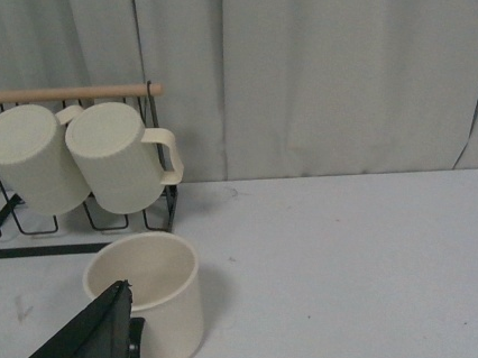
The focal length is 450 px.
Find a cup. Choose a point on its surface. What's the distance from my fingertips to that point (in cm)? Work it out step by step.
Where the fingertips would meet: at (293, 283), depth: about 10.0 cm
Cup: at (157, 262), depth: about 42.5 cm
Forward = object depth - fingertip depth = 42.5 - 10.0 = 32.5 cm
Right of the fingertips: about -10.4 cm
Down from the fingertips: about 5.3 cm
Distance = sqrt(forward^2 + right^2 + down^2) = sqrt(32.5^2 + (-10.4)^2 + 5.3^2) = 34.5 cm
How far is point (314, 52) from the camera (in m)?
0.527
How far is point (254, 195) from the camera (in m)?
0.610
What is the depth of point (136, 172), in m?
0.446
